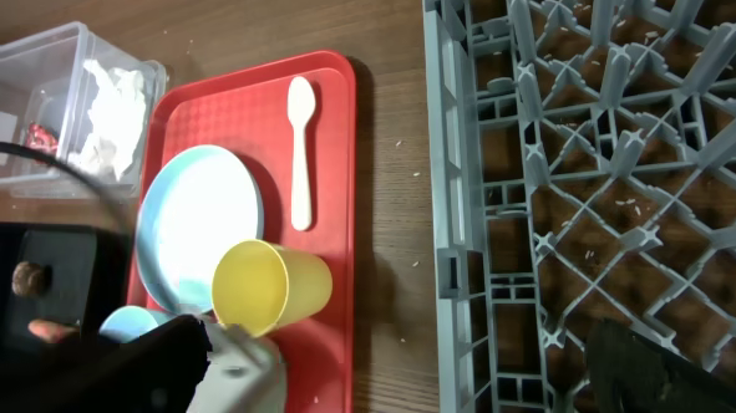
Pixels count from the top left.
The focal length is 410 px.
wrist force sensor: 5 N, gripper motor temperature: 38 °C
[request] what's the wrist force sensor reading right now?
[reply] 5 N
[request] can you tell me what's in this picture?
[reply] a red tray with a white spoon, a pale blue plate and a yellow cup sits on a wooden surface, next to a grey plastic rack and a clear bin with some crumpled white stuff in it.
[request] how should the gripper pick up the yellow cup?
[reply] grip it gently around its sides so it doesn't get squashed or slip away.
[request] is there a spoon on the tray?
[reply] yes, a white one
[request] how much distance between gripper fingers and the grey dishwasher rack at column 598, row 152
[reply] about 0.254 metres
